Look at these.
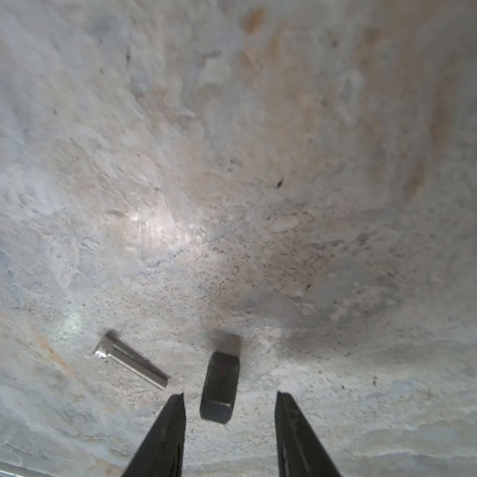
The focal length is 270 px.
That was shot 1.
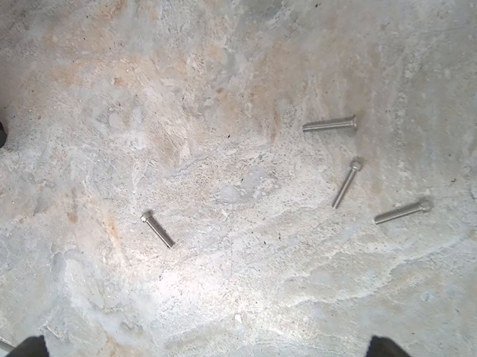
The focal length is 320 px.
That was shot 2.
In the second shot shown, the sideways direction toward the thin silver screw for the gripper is right.
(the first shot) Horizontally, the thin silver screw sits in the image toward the left.
